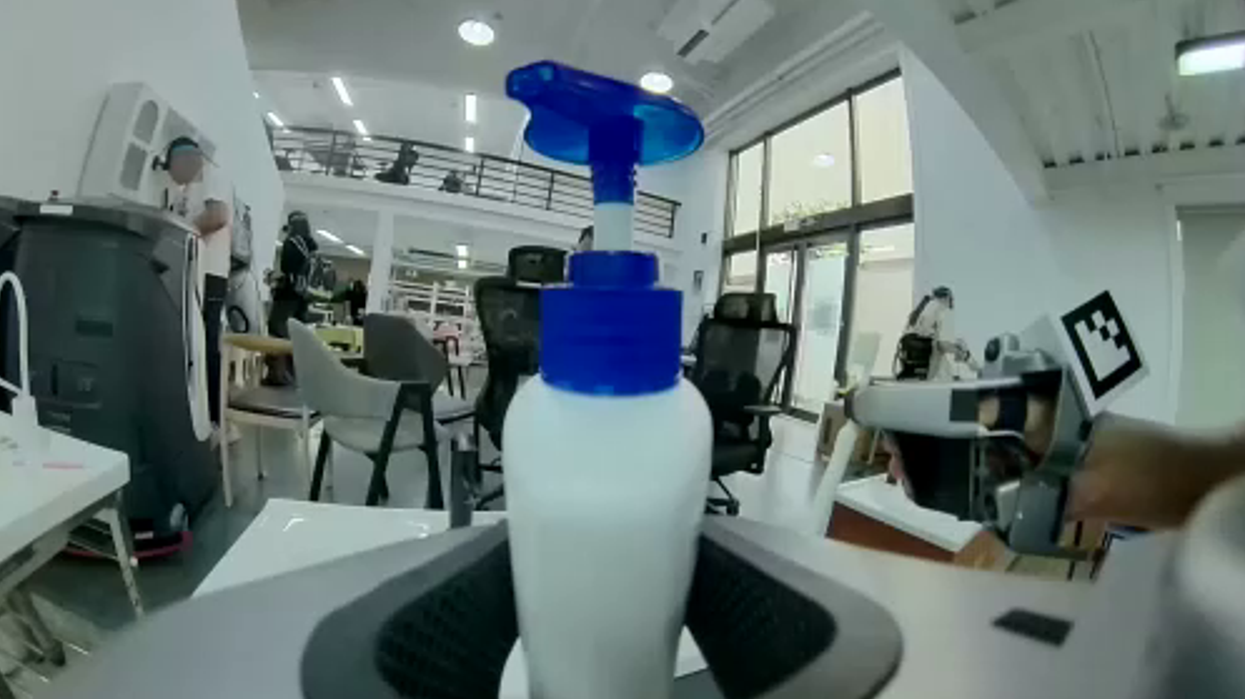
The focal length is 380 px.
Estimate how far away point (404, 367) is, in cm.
135.9
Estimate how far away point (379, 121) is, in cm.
566.1
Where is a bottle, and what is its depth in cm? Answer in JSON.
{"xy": [607, 434], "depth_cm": 6.3}
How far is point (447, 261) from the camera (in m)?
6.004
